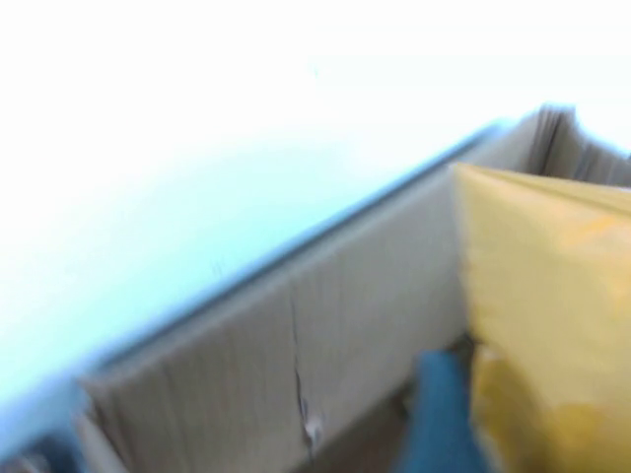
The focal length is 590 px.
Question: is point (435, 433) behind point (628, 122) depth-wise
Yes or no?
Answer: no

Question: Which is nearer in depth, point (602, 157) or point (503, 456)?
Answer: Point (503, 456), I think.

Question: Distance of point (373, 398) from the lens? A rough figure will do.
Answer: 0.40 m from the camera.

